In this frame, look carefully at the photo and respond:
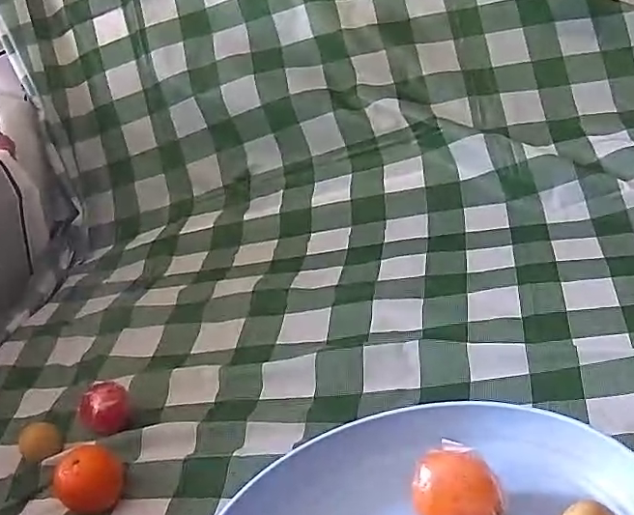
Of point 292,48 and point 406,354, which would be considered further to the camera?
point 292,48

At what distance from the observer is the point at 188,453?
1.268ft

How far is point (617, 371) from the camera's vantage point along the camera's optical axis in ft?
1.186

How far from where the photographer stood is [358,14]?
0.628m

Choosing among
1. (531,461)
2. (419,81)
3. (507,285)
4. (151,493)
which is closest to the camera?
(531,461)

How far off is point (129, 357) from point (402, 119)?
29.4cm

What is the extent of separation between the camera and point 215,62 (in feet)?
2.166

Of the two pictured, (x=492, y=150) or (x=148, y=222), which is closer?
(x=492, y=150)

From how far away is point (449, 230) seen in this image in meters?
0.541

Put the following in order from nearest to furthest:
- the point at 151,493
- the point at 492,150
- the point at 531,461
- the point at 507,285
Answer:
1. the point at 531,461
2. the point at 151,493
3. the point at 507,285
4. the point at 492,150

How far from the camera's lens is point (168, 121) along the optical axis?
681mm

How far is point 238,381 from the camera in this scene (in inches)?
17.24

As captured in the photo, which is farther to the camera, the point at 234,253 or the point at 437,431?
the point at 234,253

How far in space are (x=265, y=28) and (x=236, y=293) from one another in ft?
0.885

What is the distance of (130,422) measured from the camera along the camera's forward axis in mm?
427

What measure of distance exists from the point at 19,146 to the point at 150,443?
0.370 metres

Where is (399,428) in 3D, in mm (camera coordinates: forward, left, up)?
(331, -39, -80)

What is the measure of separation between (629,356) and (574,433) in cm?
9.5

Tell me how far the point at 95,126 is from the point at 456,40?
0.360 m

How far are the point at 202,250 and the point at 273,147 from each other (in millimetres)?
115

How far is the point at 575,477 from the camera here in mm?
288

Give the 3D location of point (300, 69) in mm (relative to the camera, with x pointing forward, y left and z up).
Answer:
(641, 16, 171)

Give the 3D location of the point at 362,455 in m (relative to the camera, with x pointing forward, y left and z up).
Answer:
(0.328, -0.021, -0.092)
